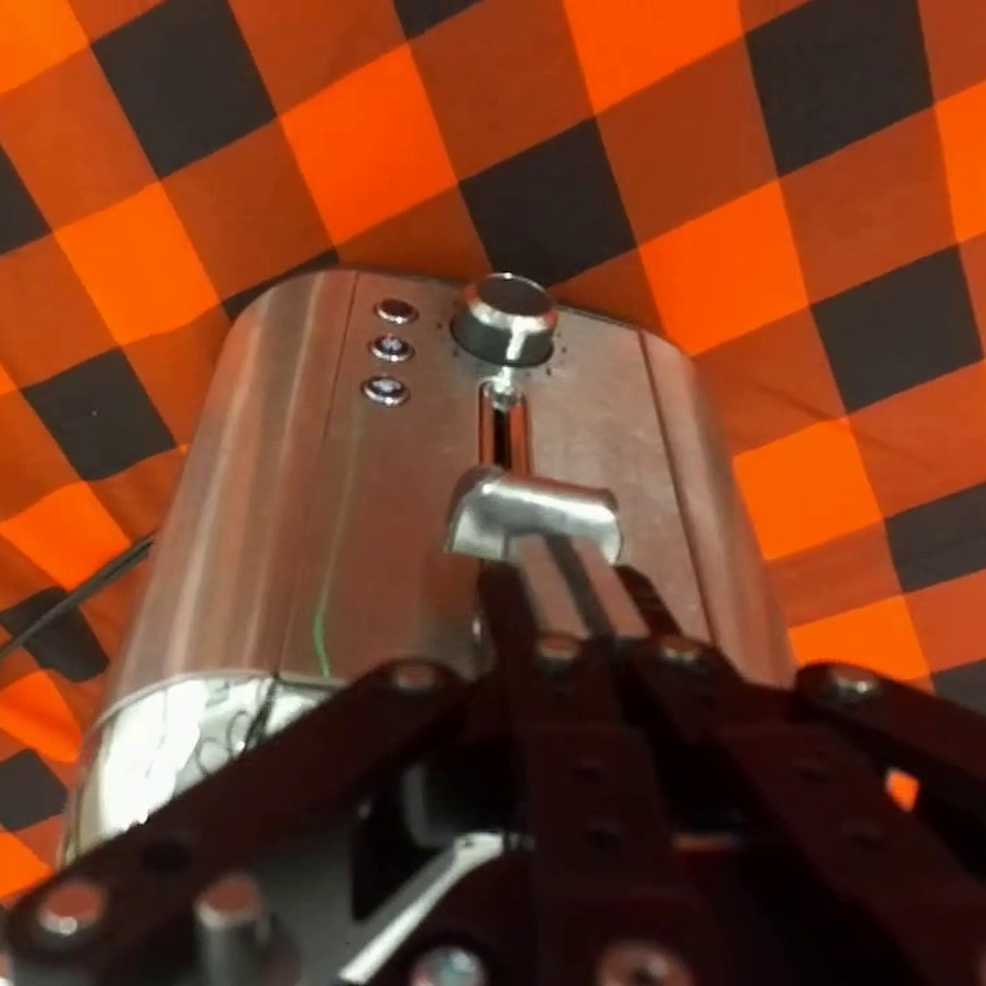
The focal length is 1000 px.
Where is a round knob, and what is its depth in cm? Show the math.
Location: (507, 319)
Edge pixels: (462, 308), (553, 333)
Apparent span = sqrt((553 - 462)^2 + (333 - 308)^2) = 94 px
True span: about 2.4 cm
Distance from the camera = focal length * true span / apparent span = 1000 * 2.4 / 94 = 25.5 cm
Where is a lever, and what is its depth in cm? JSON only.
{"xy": [533, 506], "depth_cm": 17.7}
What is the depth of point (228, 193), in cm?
29.8
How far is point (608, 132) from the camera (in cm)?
27.6
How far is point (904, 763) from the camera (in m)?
0.11
